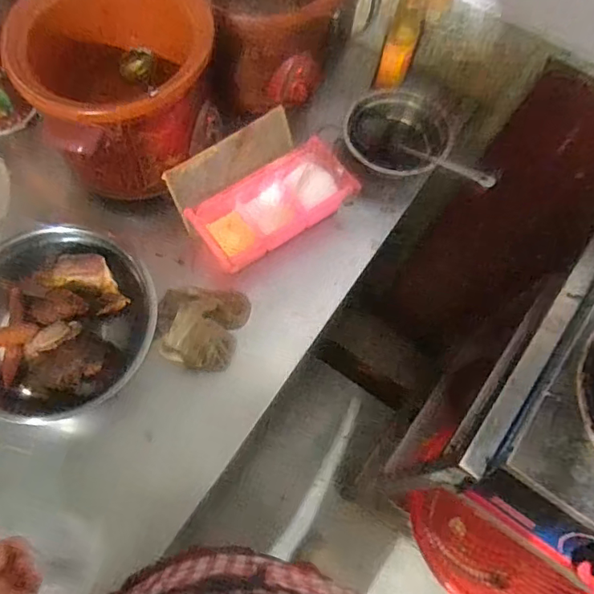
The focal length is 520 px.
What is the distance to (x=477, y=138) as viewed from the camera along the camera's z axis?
89.1 centimetres

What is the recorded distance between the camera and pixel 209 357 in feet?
1.999

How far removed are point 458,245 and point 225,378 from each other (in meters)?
0.674

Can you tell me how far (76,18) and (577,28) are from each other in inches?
24.10

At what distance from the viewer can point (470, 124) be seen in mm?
872

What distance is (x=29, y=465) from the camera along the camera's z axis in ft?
1.881

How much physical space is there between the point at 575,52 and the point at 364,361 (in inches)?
34.84

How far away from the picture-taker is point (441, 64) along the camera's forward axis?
0.817 meters

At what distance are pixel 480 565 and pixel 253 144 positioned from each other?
0.862 meters

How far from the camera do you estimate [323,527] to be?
4.447ft

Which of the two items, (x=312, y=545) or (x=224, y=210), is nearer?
(x=224, y=210)

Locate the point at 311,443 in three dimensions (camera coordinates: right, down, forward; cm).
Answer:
(3.6, 40.5, 144.2)

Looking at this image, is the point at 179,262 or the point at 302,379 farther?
the point at 302,379

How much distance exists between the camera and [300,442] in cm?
144.1

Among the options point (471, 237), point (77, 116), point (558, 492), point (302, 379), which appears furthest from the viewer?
point (302, 379)

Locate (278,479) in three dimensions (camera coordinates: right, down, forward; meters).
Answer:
(-0.055, 0.493, 1.395)

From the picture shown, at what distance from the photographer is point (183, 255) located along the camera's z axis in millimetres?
697

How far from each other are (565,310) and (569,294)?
0.026m

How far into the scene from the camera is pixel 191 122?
63.5 cm

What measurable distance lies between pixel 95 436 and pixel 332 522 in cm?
93.5

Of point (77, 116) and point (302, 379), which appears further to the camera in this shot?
point (302, 379)

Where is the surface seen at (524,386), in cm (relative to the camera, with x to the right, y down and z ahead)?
(28.5, 11.5, 70.3)

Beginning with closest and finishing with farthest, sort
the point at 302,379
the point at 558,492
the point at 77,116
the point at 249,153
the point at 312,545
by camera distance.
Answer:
the point at 77,116 < the point at 558,492 < the point at 249,153 < the point at 312,545 < the point at 302,379
